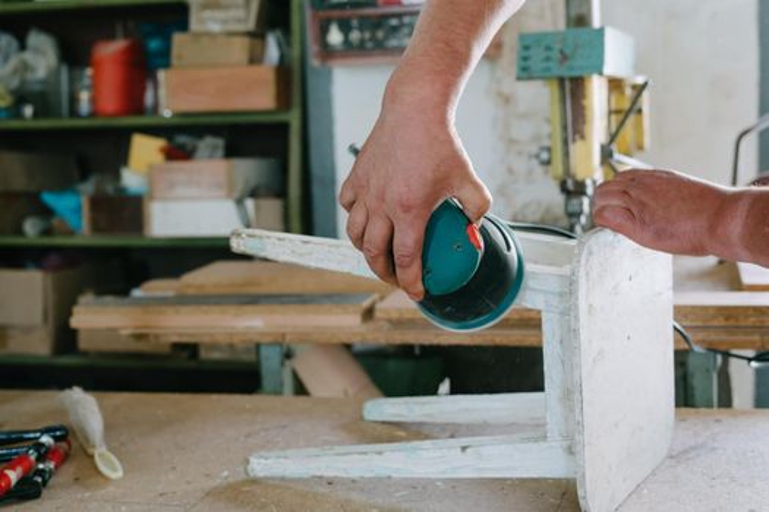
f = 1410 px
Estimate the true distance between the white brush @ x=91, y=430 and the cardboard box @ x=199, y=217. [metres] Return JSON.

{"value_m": 1.42}

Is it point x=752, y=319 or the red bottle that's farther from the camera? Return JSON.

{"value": "red bottle"}

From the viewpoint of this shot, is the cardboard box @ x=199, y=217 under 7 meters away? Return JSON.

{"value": true}

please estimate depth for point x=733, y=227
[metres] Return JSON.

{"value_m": 1.47}

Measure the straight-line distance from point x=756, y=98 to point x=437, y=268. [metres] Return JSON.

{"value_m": 1.57}

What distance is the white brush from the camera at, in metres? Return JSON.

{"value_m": 1.70}

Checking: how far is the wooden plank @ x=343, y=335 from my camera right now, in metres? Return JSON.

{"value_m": 2.08}

